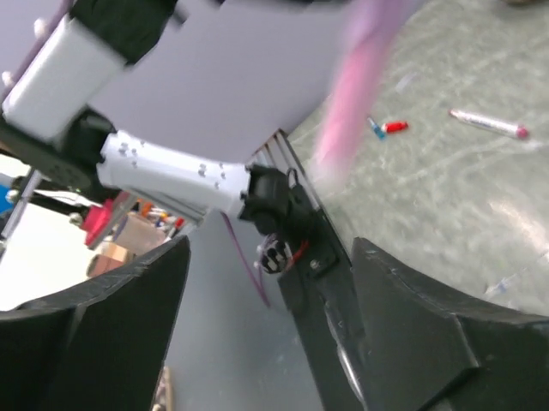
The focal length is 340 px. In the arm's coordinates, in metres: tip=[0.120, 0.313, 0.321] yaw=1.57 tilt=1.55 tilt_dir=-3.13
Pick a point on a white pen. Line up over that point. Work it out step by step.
White pen: at (486, 123)
Spot straight below the gripper: (489, 368)
Error right in the image ≈ 0.100 m
Error up in the image ≈ 0.280 m
Image right, in the arm's axes = (cos(yaw), sin(yaw)) = (cos(1.57), sin(1.57)) = (0.001, 1.000)
Image up, in the arm's axes = (-sin(yaw), cos(yaw)) = (-1.000, 0.001)
Move = error right × image right + error up × image up = 0.100 × (0.001, 1.000) + 0.280 × (-1.000, 0.001) = (-0.280, 0.100) m
New position = tip + move = (0.120, 0.313) + (-0.280, 0.100) = (-0.160, 0.413) m
Length of the move = √((-0.280)² + 0.100²) = 0.297 m
Lined up already (within 0.02 m)? 0.297 ≥ 0.02, so no
